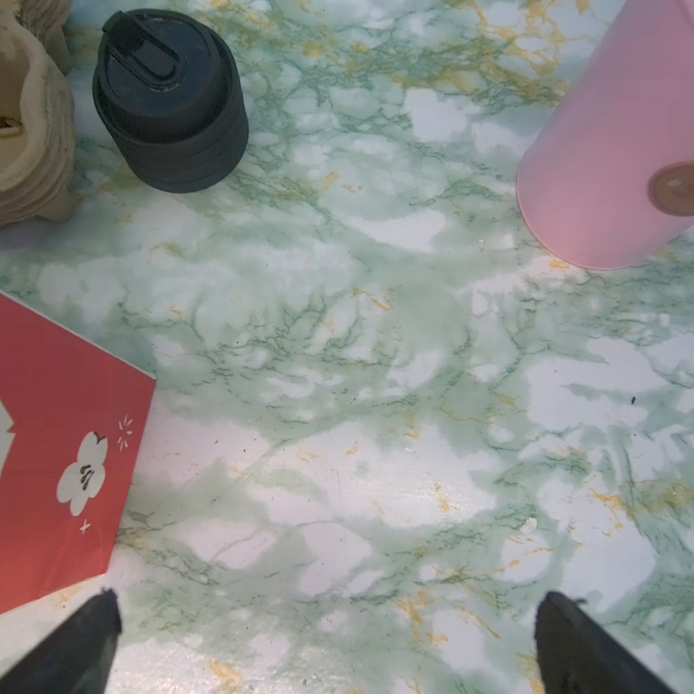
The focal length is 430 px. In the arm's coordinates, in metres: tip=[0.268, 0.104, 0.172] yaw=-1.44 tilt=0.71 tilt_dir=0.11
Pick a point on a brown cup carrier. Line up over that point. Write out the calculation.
Brown cup carrier: at (690, 187)
Where the gripper would land: (315, 534)
Offset right in the picture: about 0.174 m
Offset up in the picture: about 0.152 m
Picture right, in the arm's axes = (cos(yaw), sin(yaw)) = (cos(-1.44), sin(-1.44)) = (0.130, -0.991)
Picture up, in the arm's axes = (-sin(yaw), cos(yaw)) = (0.991, 0.130)
Move = offset right * picture right + offset up * picture up = 0.174 * (0.130, -0.991) + 0.152 * (0.991, 0.130) = (0.173, -0.153) m
New position = tip + move = (0.268, 0.104) + (0.173, -0.153) = (0.441, -0.049) m
Distance to move = sqrt(0.173^2 + (-0.153)^2) = 0.231 m
Lined up already (within 0.02 m)? 0.231 >= 0.02, so no
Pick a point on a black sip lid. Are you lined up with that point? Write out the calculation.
Black sip lid: at (168, 94)
Where the gripper would land: (315, 534)
Offset right in the picture: about -0.085 m
Offset up in the picture: about 0.232 m
Picture right, in the arm's axes = (cos(yaw), sin(yaw)) = (cos(-1.44), sin(-1.44)) = (0.130, -0.991)
Picture up, in the arm's axes = (-sin(yaw), cos(yaw)) = (0.991, 0.130)
Move = offset right * picture right + offset up * picture up = -0.085 * (0.130, -0.991) + 0.232 * (0.991, 0.130) = (0.219, 0.114) m
New position = tip + move = (0.268, 0.104) + (0.219, 0.114) = (0.487, 0.218) m
Distance to move = sqrt(0.219^2 + 0.114^2) = 0.247 m
Lined up (within 0.02 m)? 0.247 >= 0.02, so no
